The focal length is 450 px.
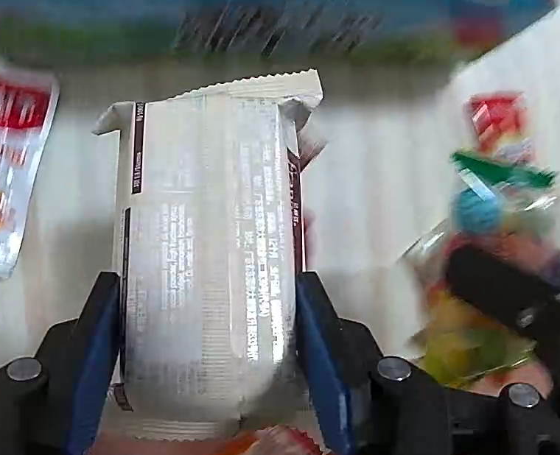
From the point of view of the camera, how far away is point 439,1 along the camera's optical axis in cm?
21.4

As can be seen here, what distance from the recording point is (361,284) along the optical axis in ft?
1.00

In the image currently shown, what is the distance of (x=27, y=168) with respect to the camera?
24.7 centimetres

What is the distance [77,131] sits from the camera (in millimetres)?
256

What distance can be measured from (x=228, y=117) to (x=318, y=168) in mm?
183

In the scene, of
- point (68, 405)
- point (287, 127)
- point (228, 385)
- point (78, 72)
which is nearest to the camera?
point (68, 405)

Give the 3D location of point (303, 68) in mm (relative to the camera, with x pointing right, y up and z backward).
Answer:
(18, 106, -292)

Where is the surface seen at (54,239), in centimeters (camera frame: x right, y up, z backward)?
(-13.7, -1.0, -25.2)

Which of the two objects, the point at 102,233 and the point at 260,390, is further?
the point at 102,233

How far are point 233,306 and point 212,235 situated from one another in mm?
18

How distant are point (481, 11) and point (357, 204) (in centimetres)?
14.9

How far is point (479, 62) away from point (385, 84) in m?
0.10

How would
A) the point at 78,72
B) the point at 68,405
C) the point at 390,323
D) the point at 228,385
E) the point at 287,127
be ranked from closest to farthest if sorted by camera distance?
1. the point at 68,405
2. the point at 228,385
3. the point at 287,127
4. the point at 78,72
5. the point at 390,323

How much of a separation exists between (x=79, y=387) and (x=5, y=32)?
0.22 metres

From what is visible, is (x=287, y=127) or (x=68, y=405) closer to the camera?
(x=68, y=405)

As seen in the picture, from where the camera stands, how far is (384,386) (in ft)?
0.25

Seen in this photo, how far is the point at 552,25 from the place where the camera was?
0.37m

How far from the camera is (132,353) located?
10.1cm

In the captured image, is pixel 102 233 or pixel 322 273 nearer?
pixel 102 233

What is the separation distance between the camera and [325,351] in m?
0.09

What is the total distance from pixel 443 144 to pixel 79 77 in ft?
0.86

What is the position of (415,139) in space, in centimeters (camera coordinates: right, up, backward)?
(10.1, 6.1, -31.6)

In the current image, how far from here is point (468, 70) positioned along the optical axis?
33.2cm
